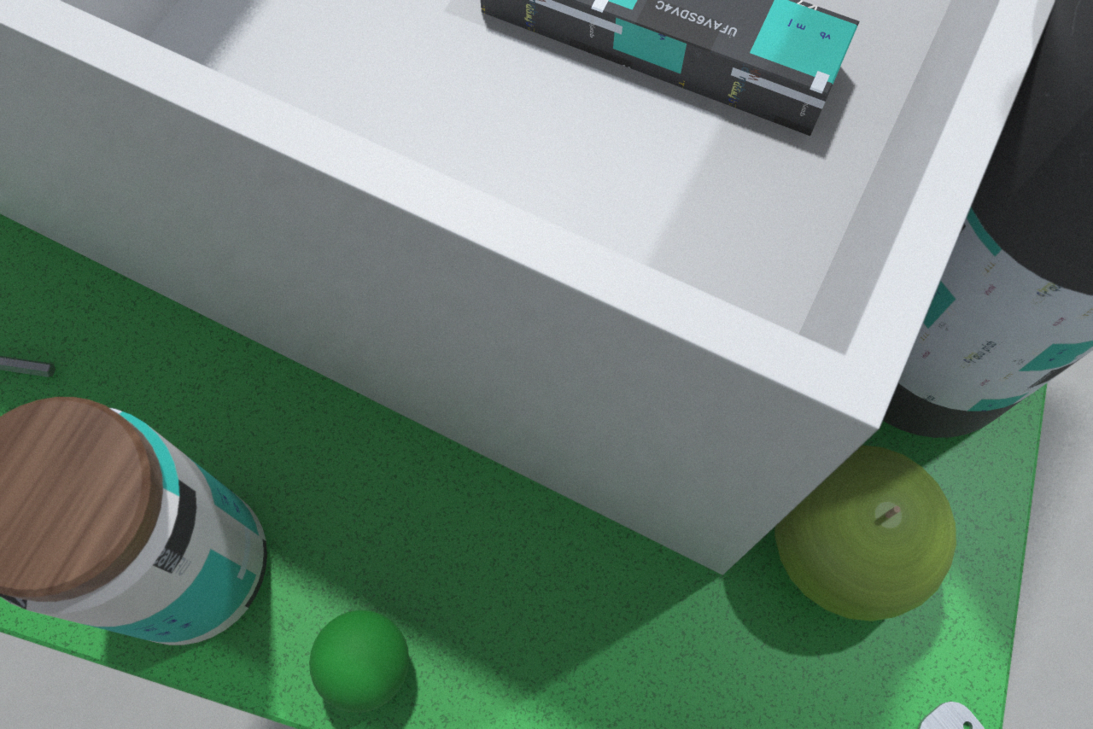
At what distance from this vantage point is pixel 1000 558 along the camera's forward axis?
441mm

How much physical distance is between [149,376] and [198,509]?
14.5 cm

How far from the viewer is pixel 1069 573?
114.7 cm

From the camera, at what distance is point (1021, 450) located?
1.503 ft

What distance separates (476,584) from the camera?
1.433ft

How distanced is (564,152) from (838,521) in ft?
0.768

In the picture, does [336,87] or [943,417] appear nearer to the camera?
[943,417]

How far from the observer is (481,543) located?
443mm

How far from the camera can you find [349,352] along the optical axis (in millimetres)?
409

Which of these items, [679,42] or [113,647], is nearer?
[113,647]

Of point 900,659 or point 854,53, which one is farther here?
point 854,53

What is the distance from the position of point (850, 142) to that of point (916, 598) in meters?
0.239

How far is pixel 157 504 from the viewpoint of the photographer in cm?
32.0

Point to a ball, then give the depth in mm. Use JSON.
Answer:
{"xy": [359, 661], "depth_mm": 388}

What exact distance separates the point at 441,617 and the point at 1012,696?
2.971 feet

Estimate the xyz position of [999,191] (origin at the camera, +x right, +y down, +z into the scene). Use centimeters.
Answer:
(14.0, -5.3, 30.9)

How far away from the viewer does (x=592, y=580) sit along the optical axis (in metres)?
0.438

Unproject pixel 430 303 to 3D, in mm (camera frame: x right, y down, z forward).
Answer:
(-35, -19, 306)
